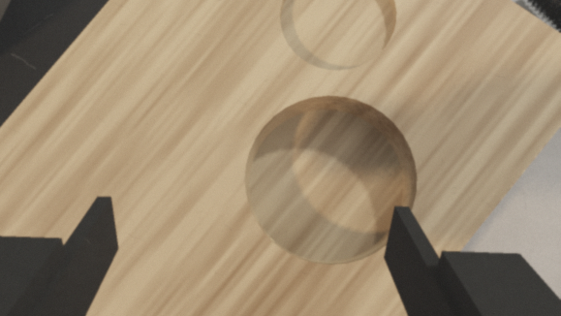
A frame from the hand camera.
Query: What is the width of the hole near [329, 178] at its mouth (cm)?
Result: approximately 5.1cm
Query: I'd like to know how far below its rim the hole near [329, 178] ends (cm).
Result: approximately 1.5cm
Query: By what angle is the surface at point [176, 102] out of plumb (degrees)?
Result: approximately 90°
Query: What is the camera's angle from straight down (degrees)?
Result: approximately 10°
